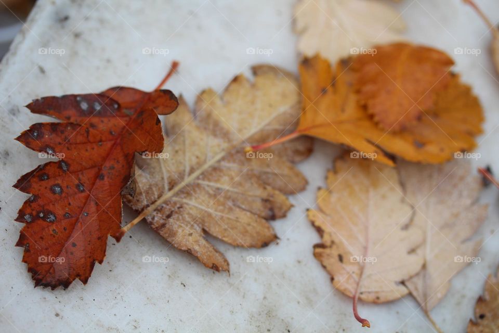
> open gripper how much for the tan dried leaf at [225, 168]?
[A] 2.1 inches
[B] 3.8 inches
A
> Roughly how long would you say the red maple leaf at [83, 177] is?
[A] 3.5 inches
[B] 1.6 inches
A
